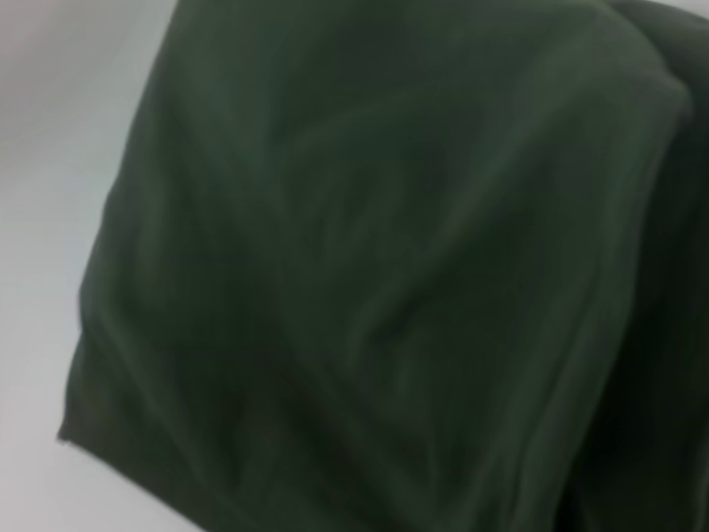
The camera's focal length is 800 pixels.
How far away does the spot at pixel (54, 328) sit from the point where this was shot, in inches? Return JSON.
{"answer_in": 14.7}
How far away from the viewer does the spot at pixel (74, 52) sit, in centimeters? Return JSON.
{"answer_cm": 41.4}
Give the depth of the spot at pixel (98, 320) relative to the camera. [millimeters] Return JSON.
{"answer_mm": 346}
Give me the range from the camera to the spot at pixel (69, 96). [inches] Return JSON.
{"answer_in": 16.1}
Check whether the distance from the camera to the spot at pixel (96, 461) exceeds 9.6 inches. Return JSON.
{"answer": true}
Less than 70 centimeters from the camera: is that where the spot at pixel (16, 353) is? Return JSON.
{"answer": true}
